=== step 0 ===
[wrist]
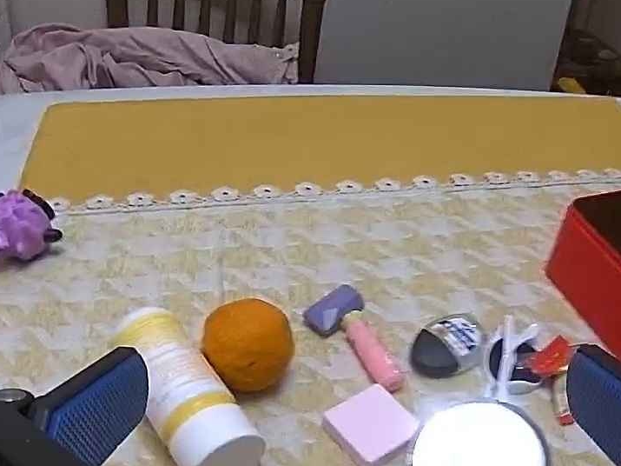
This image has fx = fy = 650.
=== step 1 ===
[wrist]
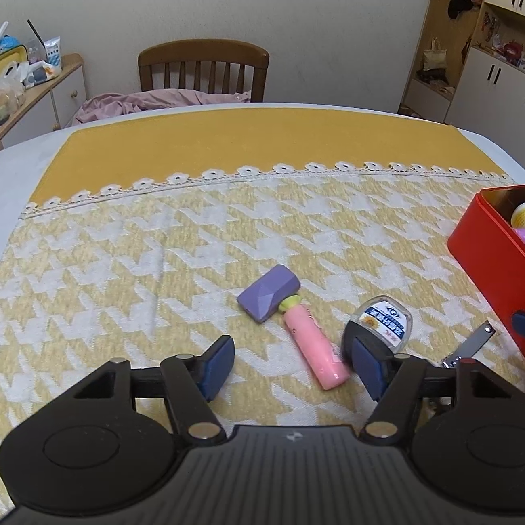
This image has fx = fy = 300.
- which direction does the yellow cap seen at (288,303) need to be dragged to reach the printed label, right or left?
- right
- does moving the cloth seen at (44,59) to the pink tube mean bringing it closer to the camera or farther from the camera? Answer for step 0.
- closer
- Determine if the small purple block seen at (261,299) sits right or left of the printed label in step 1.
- left
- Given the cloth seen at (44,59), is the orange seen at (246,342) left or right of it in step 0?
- right
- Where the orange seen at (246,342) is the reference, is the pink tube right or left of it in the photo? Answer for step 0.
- right
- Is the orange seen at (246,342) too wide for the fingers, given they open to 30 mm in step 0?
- yes
